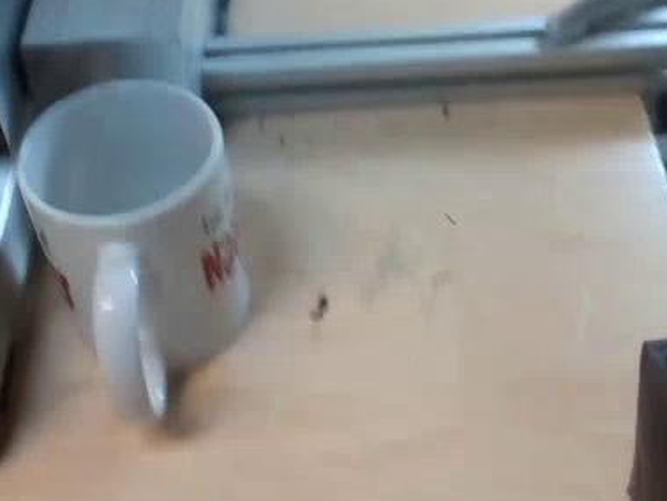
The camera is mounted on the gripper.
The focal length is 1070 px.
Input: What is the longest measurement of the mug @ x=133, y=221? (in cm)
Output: About 12.5 centimetres
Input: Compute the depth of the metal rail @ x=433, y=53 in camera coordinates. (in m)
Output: About 0.541 metres
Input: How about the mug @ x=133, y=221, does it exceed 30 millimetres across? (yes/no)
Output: Yes
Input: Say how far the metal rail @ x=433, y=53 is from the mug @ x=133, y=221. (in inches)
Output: About 8.5 inches
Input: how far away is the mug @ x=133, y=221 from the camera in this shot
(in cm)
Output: About 39.3 centimetres
